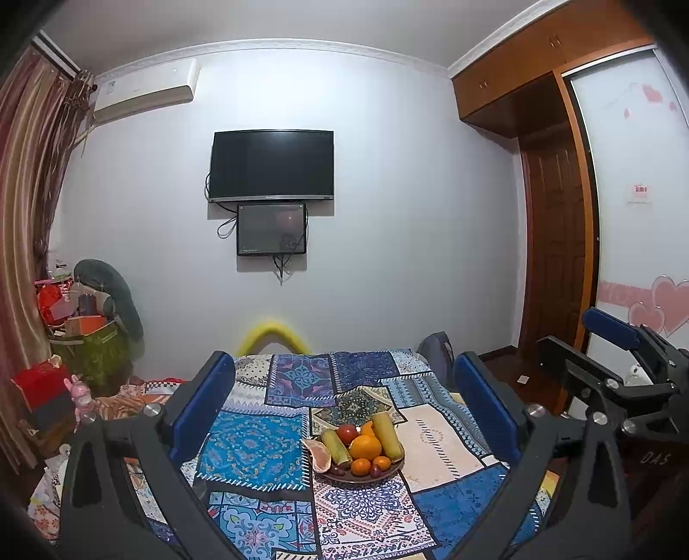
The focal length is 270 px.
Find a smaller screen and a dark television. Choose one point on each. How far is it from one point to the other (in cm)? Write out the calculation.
Smaller screen: at (271, 230), depth ≈ 139.8 cm
Dark television: at (271, 166), depth ≈ 136.0 cm
Difference across the image ≈ 36.6 cm
Depth difference = 139.8 - 136.0 = 3.8 cm
Distance = √(difference across the image² + depth difference²) = √(36.6² + 3.8²) = 36.8 cm
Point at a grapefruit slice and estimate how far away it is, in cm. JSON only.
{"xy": [317, 455], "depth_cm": 41.6}
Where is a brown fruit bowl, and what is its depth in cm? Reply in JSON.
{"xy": [358, 480], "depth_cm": 37.0}
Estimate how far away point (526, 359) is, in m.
1.894
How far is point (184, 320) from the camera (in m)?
1.385
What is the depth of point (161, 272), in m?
1.319
